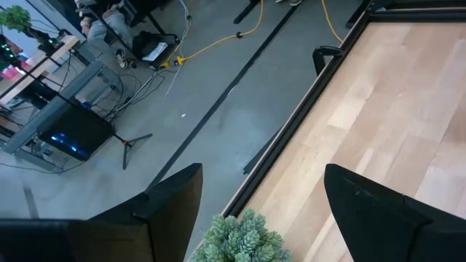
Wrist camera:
[INFO] jaw tip to the green plant located at (x=240, y=241) distance: 9.4 in
